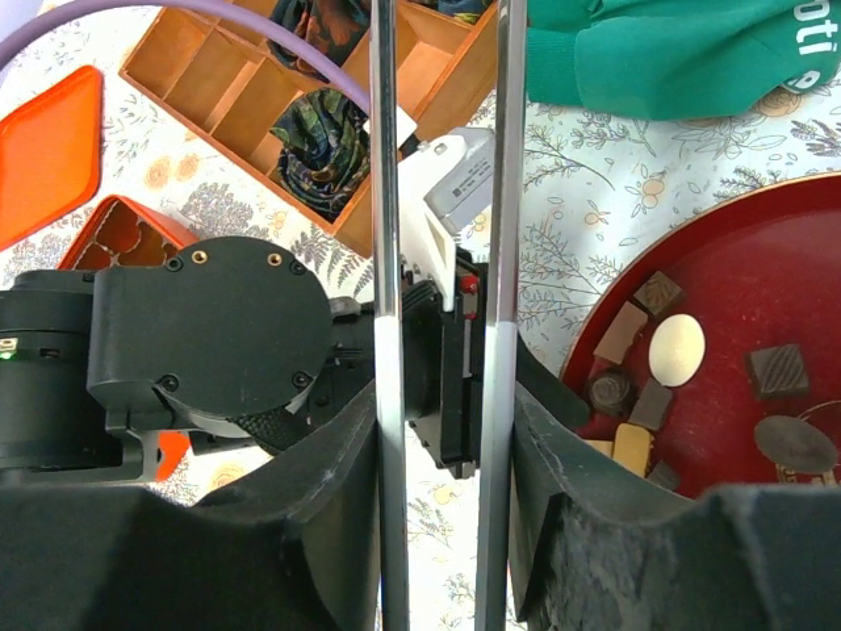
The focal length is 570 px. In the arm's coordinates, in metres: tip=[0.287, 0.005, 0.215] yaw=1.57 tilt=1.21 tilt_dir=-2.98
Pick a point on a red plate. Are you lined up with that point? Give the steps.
Red plate: at (840, 263)
Going straight down, the gripper lands at: (586, 448)
Gap right in the image ≈ 0.142 m
Gap up in the image ≈ 0.092 m
Image right, in the arm's axes = (cos(yaw), sin(yaw)) = (cos(1.57), sin(1.57)) = (0.001, 1.000)
Image up, in the arm's axes = (-sin(yaw), cos(yaw)) = (-1.000, 0.001)
Move = gap right × image right + gap up × image up = 0.142 × (0.001, 1.000) + 0.092 × (-1.000, 0.001) = (-0.092, 0.142) m
New position = tip + move = (0.287, 0.005) + (-0.092, 0.142) = (0.195, 0.147) m
Length of the move = √((-0.092)² + 0.142²) = 0.169 m
Lined up (within 0.02 m)? 0.169 ≥ 0.02, so no
